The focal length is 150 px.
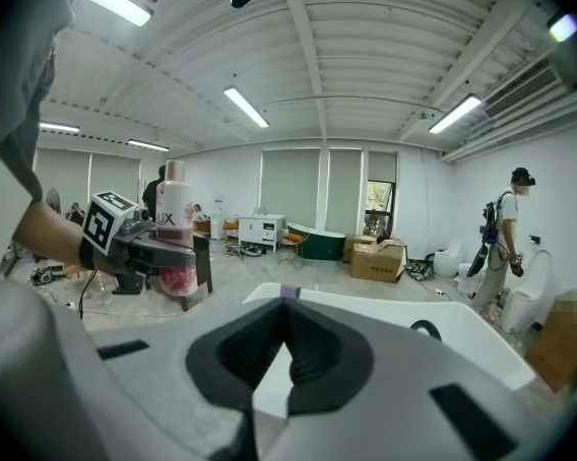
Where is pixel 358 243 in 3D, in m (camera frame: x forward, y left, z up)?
(2.733, -1.311, -0.245)

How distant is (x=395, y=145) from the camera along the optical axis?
2.75m

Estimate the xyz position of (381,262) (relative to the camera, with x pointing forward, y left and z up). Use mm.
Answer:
(2098, -1411, -496)

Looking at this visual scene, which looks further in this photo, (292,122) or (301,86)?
(292,122)

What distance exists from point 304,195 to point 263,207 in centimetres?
104.7

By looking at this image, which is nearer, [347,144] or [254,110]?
[254,110]

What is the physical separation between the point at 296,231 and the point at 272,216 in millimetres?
810

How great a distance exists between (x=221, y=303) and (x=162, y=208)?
5.573 ft

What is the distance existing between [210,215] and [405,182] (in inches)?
191.99

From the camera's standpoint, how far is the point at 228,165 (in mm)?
3778

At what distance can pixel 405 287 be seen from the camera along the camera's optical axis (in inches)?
73.56

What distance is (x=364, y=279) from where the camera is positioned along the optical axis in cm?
221.1

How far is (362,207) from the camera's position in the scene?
319.5 centimetres

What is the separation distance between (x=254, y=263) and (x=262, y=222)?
40.81 inches

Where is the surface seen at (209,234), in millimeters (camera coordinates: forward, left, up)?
(4037, 2207, -108)

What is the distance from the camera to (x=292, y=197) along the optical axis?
356.9 centimetres

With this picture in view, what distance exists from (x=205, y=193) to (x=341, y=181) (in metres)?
3.69

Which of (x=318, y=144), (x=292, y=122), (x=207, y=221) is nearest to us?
(x=292, y=122)

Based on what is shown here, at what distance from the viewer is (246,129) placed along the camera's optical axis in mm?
3070

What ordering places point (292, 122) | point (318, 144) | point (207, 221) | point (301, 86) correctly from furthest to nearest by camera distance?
point (207, 221) > point (318, 144) > point (292, 122) > point (301, 86)

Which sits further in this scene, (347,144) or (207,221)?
(207,221)

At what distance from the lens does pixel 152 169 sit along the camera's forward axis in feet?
12.63

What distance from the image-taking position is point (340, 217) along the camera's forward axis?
3.38 m
